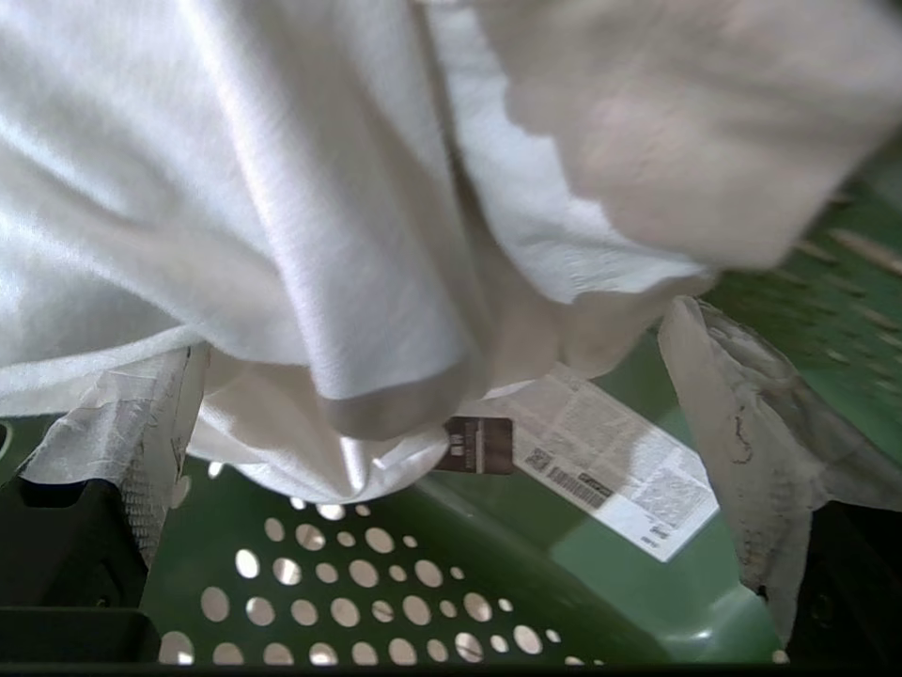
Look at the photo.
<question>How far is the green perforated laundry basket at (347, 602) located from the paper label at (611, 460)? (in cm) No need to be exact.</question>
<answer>The estimated distance from the paper label at (611, 460) to the green perforated laundry basket at (347, 602) is 17 centimetres.</answer>
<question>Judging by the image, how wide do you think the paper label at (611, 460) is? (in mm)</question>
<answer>The span of the paper label at (611, 460) from edge to edge is 67 millimetres.</answer>
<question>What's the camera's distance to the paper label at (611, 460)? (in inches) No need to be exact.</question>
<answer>The range from the camera to the paper label at (611, 460) is 14 inches.</answer>
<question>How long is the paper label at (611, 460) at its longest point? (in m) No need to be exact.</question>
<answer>The span of the paper label at (611, 460) along its longest direction is 0.14 metres.</answer>
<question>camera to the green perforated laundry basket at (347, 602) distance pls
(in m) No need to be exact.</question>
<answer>The range from the camera to the green perforated laundry basket at (347, 602) is 0.31 metres.</answer>
